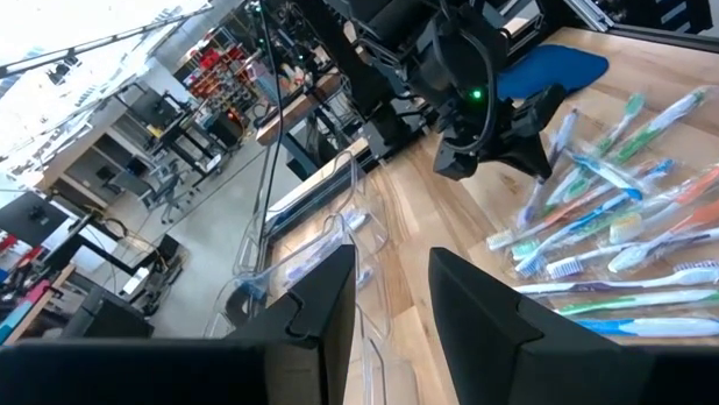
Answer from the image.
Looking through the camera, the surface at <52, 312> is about 118.8 inches away.
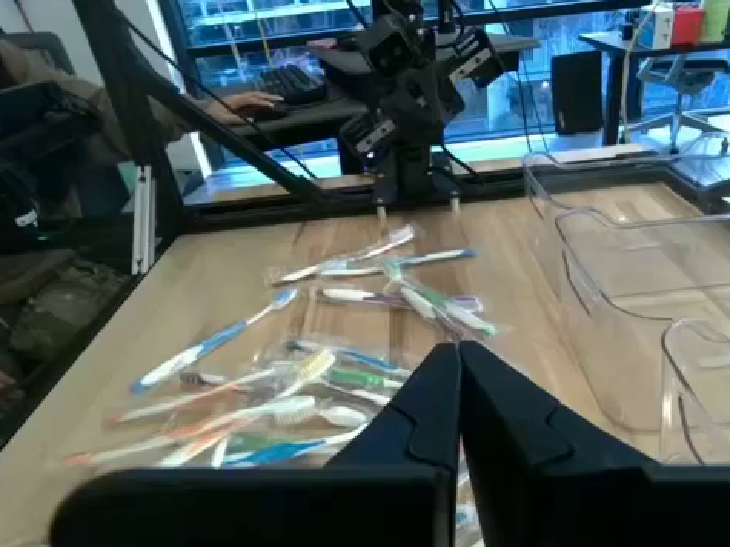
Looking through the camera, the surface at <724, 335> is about 15.6 inches away.
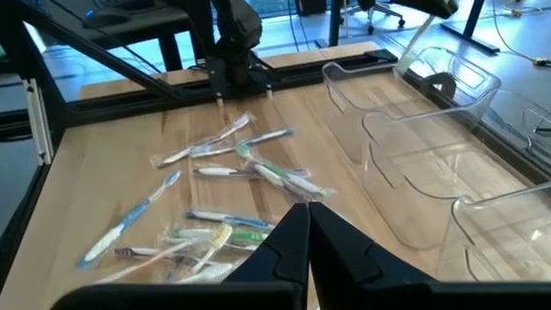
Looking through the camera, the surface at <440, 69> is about 25.1 inches away.
